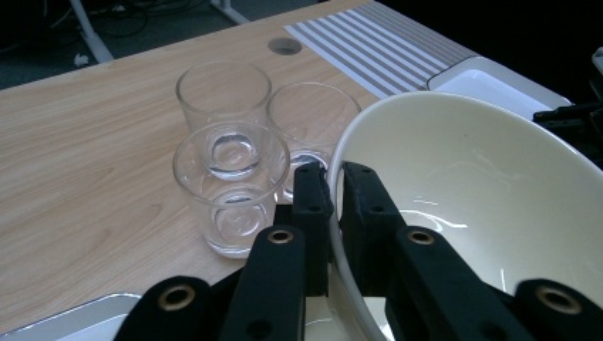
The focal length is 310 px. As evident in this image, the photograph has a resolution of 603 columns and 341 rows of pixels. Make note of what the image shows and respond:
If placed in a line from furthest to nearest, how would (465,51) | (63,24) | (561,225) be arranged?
(63,24)
(465,51)
(561,225)

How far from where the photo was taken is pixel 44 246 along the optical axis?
23.5 centimetres

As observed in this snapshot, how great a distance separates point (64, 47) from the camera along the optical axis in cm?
144.5

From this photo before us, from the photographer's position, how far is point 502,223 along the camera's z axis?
141mm

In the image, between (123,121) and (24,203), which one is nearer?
(24,203)

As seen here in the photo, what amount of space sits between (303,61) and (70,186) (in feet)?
1.011

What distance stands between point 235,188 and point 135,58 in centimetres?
25.5

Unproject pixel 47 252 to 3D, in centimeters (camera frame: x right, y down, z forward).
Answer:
(-19.3, 6.2, 23.2)

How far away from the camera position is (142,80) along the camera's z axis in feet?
1.217

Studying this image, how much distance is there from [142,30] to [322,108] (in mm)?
1721

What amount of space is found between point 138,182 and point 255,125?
0.133 m

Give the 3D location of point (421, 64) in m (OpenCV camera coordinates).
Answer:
(0.175, -0.156, 0.450)

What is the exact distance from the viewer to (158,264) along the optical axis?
0.766 ft

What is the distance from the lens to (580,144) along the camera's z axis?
27.2cm

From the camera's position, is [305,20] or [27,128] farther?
[305,20]

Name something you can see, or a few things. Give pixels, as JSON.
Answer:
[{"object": "cream bowl", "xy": [470, 185]}]

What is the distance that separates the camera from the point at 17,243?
0.768 feet

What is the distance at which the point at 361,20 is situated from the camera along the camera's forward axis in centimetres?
52.3
